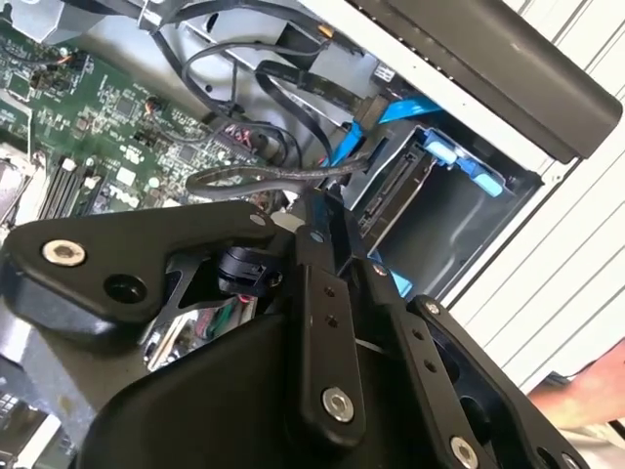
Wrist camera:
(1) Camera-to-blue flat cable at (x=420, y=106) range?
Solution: 178mm.
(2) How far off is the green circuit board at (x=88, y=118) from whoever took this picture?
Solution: 313mm.
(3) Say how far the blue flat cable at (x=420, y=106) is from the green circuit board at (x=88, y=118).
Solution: 271mm.
